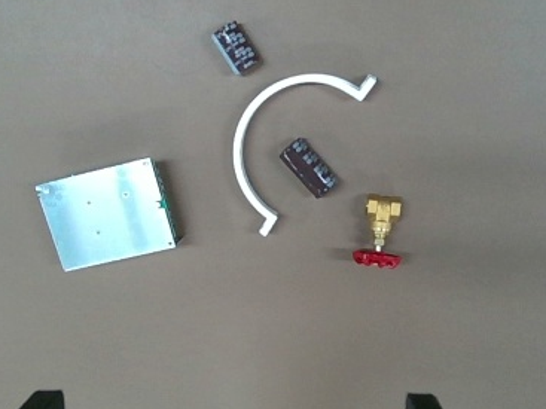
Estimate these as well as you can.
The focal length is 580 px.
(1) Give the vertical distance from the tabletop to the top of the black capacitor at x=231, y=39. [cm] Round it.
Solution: About 2 cm.
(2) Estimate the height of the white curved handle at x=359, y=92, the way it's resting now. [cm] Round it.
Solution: About 2 cm.
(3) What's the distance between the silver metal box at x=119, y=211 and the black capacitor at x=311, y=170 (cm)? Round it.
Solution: About 21 cm.
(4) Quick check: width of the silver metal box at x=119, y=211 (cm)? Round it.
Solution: About 13 cm.
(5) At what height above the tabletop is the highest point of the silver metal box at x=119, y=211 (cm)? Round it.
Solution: About 4 cm.
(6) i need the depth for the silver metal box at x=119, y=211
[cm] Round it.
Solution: About 61 cm.
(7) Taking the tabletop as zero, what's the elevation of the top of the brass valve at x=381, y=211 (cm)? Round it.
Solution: About 3 cm.
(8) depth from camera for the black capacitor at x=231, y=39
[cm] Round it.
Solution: About 57 cm.
